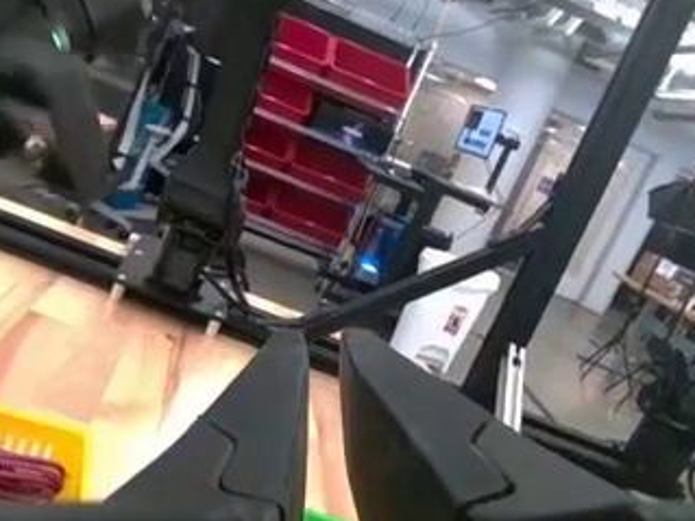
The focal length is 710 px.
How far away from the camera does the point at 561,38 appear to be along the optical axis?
4709 millimetres

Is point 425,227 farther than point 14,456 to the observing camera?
Yes

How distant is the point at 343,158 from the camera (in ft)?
13.84

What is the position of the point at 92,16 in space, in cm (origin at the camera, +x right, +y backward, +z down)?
(-12.2, -32.2, -11.7)

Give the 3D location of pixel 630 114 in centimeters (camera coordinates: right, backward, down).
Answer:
(29.5, -77.7, -15.4)

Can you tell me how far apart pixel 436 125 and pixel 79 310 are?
395.5cm

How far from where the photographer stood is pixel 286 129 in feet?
13.50

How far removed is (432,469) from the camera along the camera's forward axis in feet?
0.22

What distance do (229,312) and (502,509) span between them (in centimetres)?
74.3

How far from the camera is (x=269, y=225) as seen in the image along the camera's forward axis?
4.26 m

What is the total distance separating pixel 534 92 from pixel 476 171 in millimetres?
845

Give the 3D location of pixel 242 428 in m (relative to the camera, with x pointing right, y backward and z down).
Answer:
(-0.011, -0.073, 0.017)

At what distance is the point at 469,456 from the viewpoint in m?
0.07

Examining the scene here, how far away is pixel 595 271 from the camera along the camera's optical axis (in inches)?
181.70

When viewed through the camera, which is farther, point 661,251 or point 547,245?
point 661,251

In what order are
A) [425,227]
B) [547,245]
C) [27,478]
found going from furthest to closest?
[425,227]
[547,245]
[27,478]

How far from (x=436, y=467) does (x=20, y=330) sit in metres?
0.59

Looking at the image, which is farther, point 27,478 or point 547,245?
point 547,245

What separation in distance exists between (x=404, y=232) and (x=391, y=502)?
4122mm

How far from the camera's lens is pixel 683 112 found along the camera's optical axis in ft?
15.20

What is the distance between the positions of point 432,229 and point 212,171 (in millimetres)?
3484

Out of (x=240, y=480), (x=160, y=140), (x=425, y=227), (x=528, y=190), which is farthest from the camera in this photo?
(x=528, y=190)

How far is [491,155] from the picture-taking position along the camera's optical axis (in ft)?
13.94
